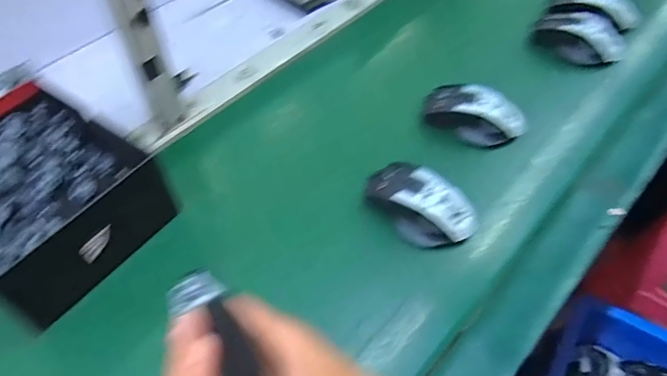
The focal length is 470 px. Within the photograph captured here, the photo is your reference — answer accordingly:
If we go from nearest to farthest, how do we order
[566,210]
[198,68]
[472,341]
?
[472,341] → [566,210] → [198,68]

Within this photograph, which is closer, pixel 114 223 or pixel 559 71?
pixel 114 223

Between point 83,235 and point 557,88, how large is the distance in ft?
2.172

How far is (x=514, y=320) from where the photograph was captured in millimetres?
447

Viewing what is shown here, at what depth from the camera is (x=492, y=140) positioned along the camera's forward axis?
0.576 metres

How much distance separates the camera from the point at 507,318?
0.452 metres

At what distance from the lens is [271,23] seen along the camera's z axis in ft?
2.419

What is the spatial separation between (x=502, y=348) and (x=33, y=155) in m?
0.546

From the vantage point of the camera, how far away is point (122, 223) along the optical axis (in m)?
0.458

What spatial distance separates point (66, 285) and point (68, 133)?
20.5 cm

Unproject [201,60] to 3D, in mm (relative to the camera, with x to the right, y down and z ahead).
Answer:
(-196, -188, 675)

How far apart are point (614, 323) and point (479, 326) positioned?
461 mm

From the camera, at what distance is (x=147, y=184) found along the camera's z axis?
1.546 ft

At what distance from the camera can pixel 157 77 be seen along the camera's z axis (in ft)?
1.776

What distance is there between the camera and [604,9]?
2.331 feet

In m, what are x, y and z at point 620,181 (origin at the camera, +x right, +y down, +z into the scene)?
(0.296, -0.007, 0.523)

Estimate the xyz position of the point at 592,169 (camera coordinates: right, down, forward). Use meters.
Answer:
(0.272, -0.020, 0.531)

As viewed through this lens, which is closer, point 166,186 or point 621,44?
point 166,186

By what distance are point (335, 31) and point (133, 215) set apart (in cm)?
43.9

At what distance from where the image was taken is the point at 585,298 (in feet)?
2.616

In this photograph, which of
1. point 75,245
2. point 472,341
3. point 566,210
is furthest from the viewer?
point 566,210

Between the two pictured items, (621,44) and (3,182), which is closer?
(3,182)

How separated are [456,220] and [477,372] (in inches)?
5.61
